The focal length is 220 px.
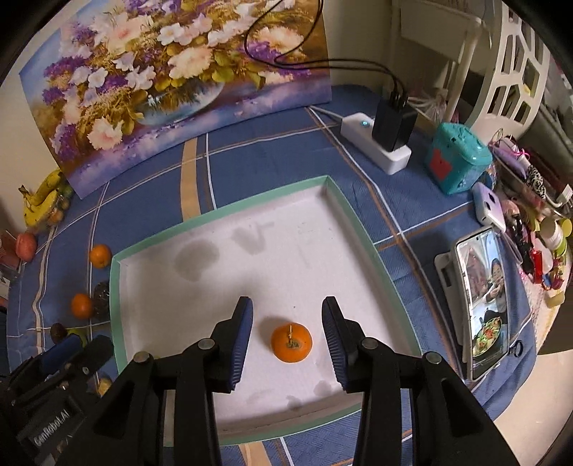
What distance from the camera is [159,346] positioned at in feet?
0.64

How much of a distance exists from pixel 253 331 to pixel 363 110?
41.7cm

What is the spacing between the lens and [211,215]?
0.23 m

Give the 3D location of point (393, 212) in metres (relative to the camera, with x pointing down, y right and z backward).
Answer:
(-0.041, 0.130, -0.241)

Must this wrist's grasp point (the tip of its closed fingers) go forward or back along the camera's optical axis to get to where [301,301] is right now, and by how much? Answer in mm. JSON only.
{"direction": "forward", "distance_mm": 78}

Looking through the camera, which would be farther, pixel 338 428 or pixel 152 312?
pixel 152 312

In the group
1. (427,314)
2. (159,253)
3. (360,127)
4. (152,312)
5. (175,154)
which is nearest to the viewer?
(427,314)

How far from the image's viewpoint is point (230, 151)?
309mm

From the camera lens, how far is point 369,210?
0.25 metres

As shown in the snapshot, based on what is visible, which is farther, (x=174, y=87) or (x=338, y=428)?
(x=174, y=87)

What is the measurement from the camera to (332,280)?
215mm

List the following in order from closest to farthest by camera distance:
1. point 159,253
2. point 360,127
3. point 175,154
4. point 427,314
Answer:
1. point 427,314
2. point 159,253
3. point 360,127
4. point 175,154

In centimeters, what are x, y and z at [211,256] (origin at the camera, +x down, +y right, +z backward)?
(1.1, -8.3, -23.6)

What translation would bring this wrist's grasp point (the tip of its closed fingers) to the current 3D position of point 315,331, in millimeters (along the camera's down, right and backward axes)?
(43, 27, -65)

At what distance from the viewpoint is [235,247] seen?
238 mm

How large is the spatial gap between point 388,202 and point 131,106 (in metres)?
0.43

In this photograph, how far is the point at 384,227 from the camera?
23.5 cm

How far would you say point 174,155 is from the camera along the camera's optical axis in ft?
1.07

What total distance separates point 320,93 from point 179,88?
10.06 inches

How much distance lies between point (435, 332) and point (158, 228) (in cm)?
35.3

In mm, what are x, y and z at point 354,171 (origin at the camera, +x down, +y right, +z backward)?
(-100, 92, -274)

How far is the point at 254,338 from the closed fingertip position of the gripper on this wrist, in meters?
0.09

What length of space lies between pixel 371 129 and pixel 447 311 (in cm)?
26.5

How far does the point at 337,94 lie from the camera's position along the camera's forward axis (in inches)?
15.09

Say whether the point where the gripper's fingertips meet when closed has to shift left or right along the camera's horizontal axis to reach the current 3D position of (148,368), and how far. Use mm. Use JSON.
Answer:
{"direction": "left", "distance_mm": 49}

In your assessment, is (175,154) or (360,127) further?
(175,154)

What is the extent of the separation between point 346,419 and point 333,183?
24.3 cm
